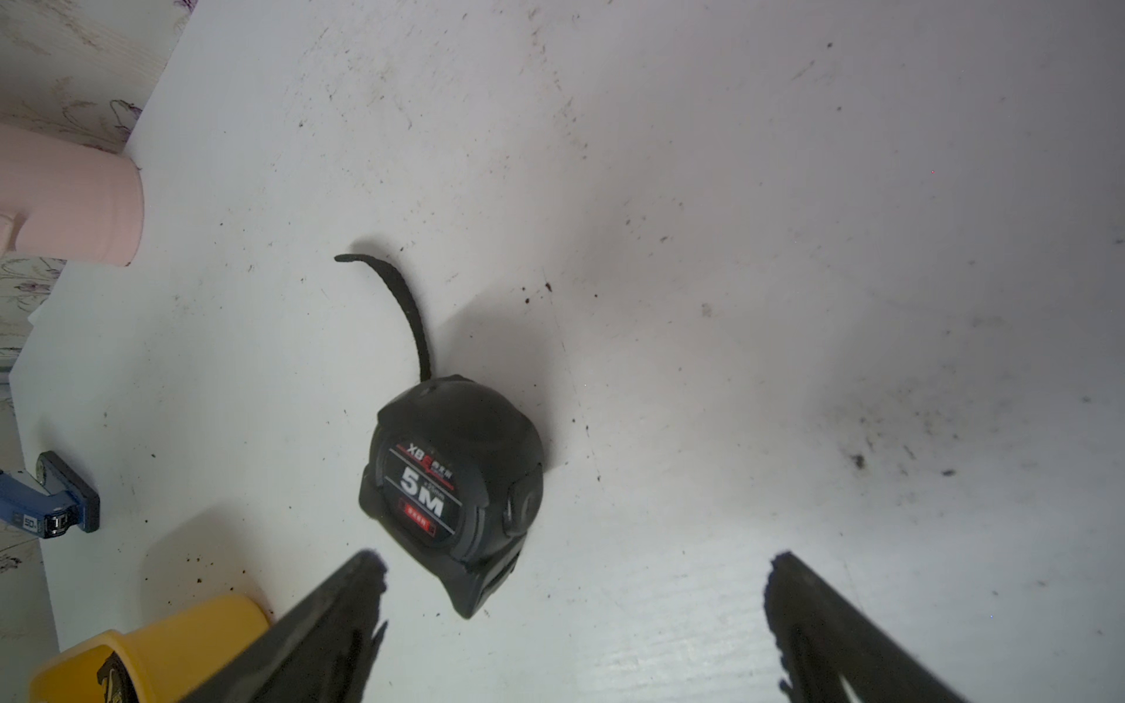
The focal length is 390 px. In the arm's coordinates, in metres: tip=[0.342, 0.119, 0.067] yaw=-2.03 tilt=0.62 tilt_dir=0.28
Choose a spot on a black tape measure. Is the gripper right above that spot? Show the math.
Black tape measure: at (451, 487)
Going straight down, the gripper lands at: (637, 487)
Offset right in the picture ≈ -0.056 m
Offset up in the picture ≈ 0.005 m
Picture right, in the arm's axes = (cos(yaw), sin(yaw)) = (cos(-2.03), sin(-2.03)) = (-0.443, -0.896)
Picture up, in the arm's axes = (-sin(yaw), cos(yaw)) = (0.896, -0.443)
Move = offset right * picture right + offset up * picture up = -0.056 * (-0.443, -0.896) + 0.005 * (0.896, -0.443) = (0.029, 0.048) m
New position = tip + move = (0.342, 0.119) + (0.029, 0.048) = (0.371, 0.167) m
Length of the move = sqrt(0.029^2 + 0.048^2) = 0.056 m
Lined up (within 0.02 m)? 0.056 >= 0.02, so no
